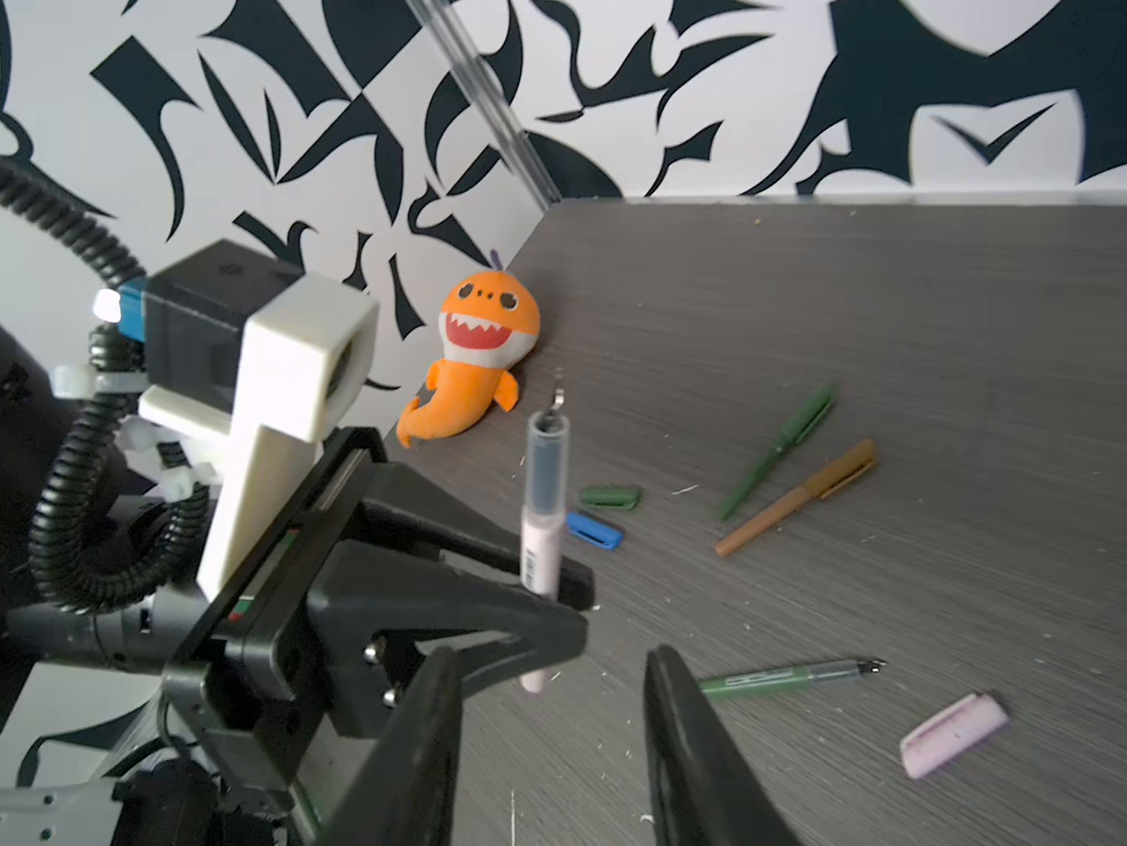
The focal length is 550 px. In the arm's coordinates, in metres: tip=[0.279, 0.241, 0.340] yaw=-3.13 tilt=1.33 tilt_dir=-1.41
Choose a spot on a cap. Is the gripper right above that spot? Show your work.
Cap: pixel (953, 735)
Going straight down, the gripper lands: below the picture
Offset right in the picture ≈ 0.065 m
Offset up in the picture ≈ 0.052 m
Picture right, in the arm's axes = (cos(yaw), sin(yaw)) = (cos(-3.13), sin(-3.13)) = (-1.000, -0.012)
Picture up, in the arm's axes = (-sin(yaw), cos(yaw)) = (0.012, -1.000)
Move = offset right × picture right + offset up × picture up = 0.065 × (-1.000, -0.012) + 0.052 × (0.012, -1.000) = (-0.064, -0.053) m
Target = tip + move = (0.279, 0.241) + (-0.064, -0.053) = (0.215, 0.188) m
Length of the move = √((-0.064)² + (-0.053)²) = 0.083 m
Lined up (within 0.02 m)? 0.083 ≥ 0.02, so no
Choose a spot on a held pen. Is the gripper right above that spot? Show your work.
Held pen: pixel (542, 488)
Going straight down, the gripper lands: below the picture
Offset right in the picture ≈ -0.013 m
Offset up in the picture ≈ 0.050 m
Picture right, in the arm's axes = (cos(yaw), sin(yaw)) = (cos(-3.13), sin(-3.13)) = (-1.000, -0.012)
Picture up, in the arm's axes = (-sin(yaw), cos(yaw)) = (0.012, -1.000)
Move = offset right × picture right + offset up × picture up = -0.013 × (-1.000, -0.012) + 0.050 × (0.012, -1.000) = (0.014, -0.050) m
Target = tip + move = (0.279, 0.241) + (0.014, -0.050) = (0.293, 0.191) m
Length of the move = √(0.014² + (-0.050)²) = 0.052 m
Lined up (within 0.02 m)? 0.052 ≥ 0.02, so no
